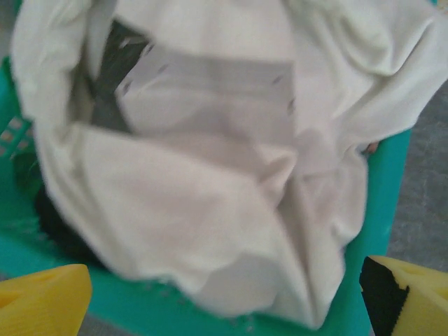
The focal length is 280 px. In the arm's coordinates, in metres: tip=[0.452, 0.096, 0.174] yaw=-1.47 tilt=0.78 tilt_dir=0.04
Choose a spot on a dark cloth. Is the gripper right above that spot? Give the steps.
Dark cloth: at (59, 227)
Spot straight below the gripper: (219, 267)
Gap right in the image ≈ -0.095 m
Gap up in the image ≈ 0.022 m
Image right, in the arm's axes = (cos(yaw), sin(yaw)) = (cos(-1.47), sin(-1.47)) = (0.101, -0.995)
Image up, in the arm's axes = (-sin(yaw), cos(yaw)) = (0.995, 0.101)
Move = gap right × image right + gap up × image up = -0.095 × (0.101, -0.995) + 0.022 × (0.995, 0.101) = (0.012, 0.097) m
New position = tip + move = (0.452, 0.096) + (0.012, 0.097) = (0.464, 0.193) m
Length of the move = √(0.012² + 0.097²) = 0.098 m
Lined up (within 0.02 m)? 0.098 ≥ 0.02, so no
